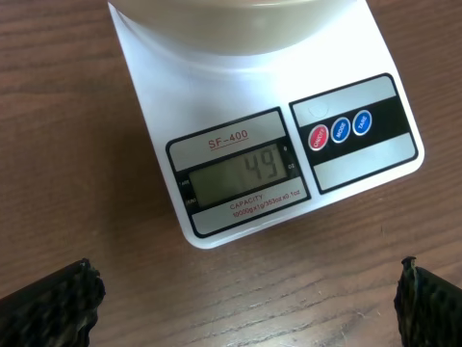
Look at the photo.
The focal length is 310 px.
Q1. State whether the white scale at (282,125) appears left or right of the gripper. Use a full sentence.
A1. To center on the white scale at (282,125), the arm must translate right.

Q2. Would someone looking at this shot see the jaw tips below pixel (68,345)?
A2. No.

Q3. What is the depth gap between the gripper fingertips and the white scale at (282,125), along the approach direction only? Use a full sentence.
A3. Depth-wise, along the approach, the white scale at (282,125) lies in front of the fingers by 98mm.

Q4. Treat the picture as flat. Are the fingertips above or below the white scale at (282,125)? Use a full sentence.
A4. The fingertips appear below the white scale at (282,125) in the picture.

